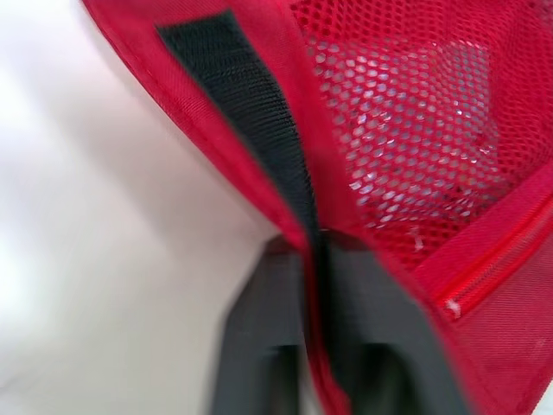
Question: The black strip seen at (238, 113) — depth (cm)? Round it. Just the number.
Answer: 9

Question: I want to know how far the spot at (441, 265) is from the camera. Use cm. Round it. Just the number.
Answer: 10

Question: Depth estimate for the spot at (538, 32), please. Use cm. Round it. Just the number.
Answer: 17

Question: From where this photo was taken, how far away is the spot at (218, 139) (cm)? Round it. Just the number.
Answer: 9

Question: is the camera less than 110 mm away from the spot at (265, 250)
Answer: yes

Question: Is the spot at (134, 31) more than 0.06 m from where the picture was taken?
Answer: yes

